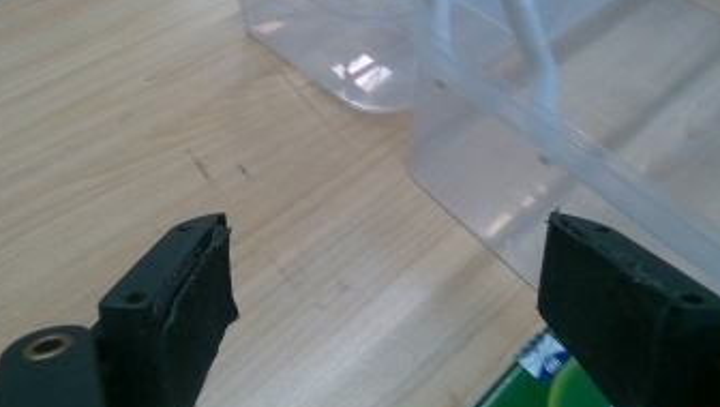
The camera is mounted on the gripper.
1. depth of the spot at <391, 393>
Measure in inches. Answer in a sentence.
The spot at <391, 393> lies at roughly 8.5 inches from the camera.
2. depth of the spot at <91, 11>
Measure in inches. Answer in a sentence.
The spot at <91, 11> lies at roughly 14.7 inches from the camera.
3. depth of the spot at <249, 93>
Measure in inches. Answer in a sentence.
The spot at <249, 93> lies at roughly 12.7 inches from the camera.
